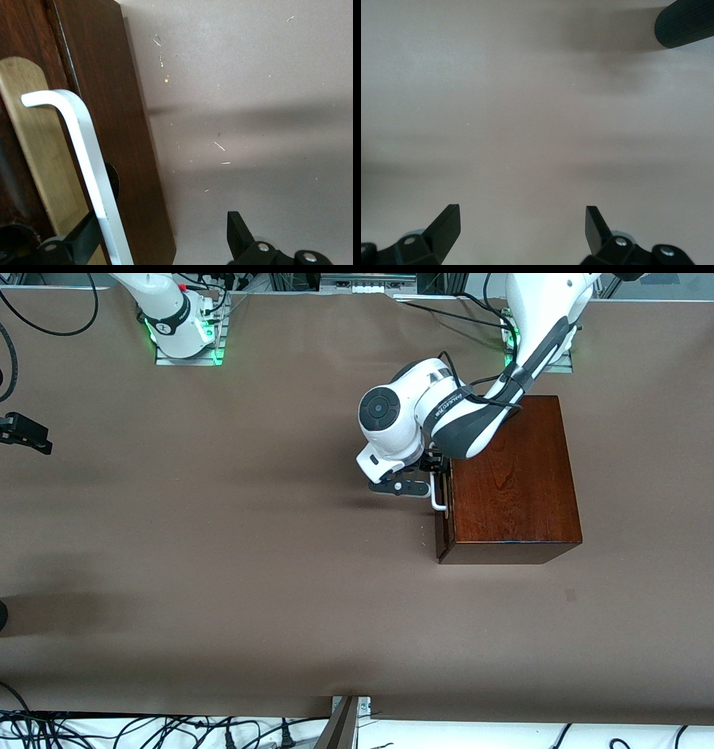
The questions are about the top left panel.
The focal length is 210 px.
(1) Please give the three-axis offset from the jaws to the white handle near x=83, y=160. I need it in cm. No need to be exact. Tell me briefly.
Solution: The white handle near x=83, y=160 is 4cm left, 5cm up and 4cm back.
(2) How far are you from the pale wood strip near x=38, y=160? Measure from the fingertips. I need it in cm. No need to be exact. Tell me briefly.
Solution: Around 9cm to the pale wood strip near x=38, y=160.
